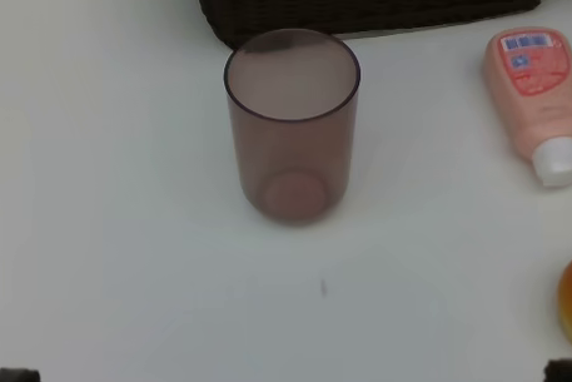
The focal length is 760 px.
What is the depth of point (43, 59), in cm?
52.7
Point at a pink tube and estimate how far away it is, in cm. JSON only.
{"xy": [536, 102], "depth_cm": 44.3}
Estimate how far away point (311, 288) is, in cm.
41.0
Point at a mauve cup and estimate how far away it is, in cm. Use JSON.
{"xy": [293, 124], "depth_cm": 35.7}
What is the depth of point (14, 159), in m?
0.47
